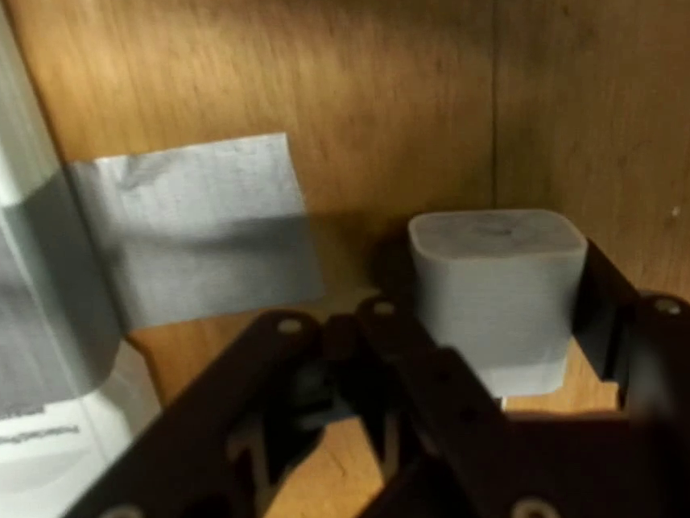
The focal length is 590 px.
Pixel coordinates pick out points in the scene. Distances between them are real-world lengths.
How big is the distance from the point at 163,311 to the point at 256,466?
83 mm

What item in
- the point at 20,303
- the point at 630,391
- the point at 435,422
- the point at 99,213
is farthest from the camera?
the point at 99,213

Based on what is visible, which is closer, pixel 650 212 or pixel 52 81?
pixel 52 81

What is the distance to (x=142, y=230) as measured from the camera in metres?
0.162

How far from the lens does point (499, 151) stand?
161 mm

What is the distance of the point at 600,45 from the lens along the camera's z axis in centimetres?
15.1

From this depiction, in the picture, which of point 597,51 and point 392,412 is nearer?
point 392,412

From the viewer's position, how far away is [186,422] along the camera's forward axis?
93 mm

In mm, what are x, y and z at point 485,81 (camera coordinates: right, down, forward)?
(37, -47, 152)

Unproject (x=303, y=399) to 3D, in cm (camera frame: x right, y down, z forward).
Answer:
(-0.8, 2.8, 11.8)

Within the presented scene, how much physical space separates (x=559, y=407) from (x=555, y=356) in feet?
0.228

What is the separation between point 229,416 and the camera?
0.094 metres

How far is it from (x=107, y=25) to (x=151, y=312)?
76 mm

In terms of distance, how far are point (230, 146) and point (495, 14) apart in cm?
7.5

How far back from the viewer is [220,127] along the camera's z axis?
0.152m

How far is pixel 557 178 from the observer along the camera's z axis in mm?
166

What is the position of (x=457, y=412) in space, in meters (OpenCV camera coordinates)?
(0.017, 0.022, 0.086)

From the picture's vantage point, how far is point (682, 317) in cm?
11.8

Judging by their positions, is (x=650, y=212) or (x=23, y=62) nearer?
(x=23, y=62)

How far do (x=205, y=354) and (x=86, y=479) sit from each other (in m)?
0.044

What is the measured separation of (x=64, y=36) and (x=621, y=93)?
14.1 cm

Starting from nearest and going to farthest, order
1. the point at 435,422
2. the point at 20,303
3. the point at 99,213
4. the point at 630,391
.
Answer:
the point at 435,422 → the point at 630,391 → the point at 20,303 → the point at 99,213

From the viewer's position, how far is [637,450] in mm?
85
